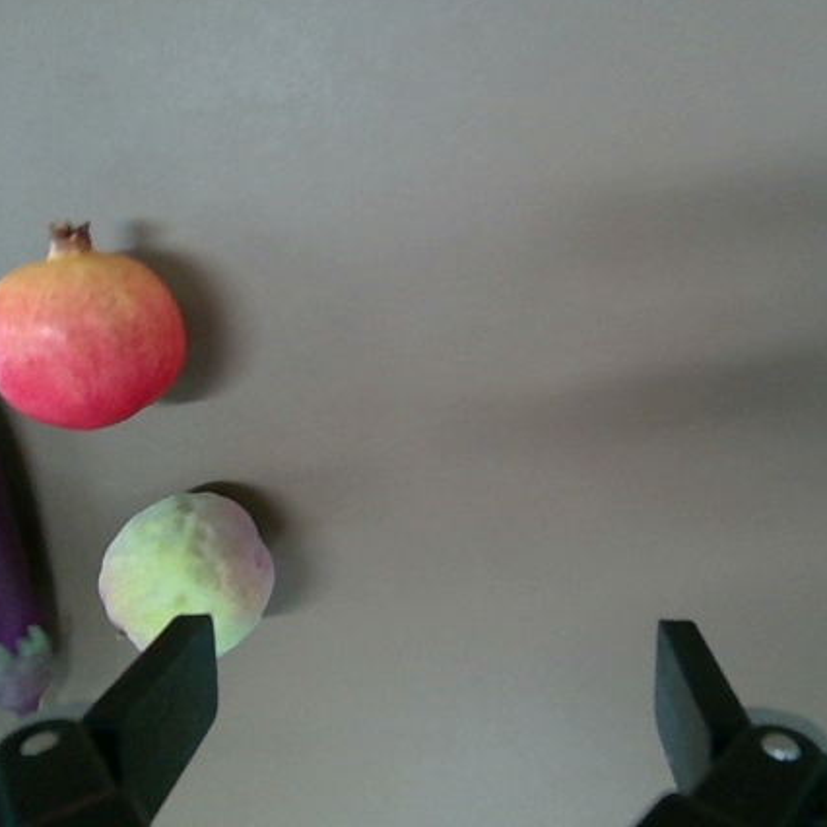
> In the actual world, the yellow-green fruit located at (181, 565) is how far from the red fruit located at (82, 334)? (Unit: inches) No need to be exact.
Estimated: 4 inches.
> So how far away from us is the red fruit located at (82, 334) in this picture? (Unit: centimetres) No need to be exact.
About 29 centimetres.
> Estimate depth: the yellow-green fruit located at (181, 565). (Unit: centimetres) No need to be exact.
Estimated at 33 centimetres.
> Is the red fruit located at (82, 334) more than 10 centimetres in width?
No.
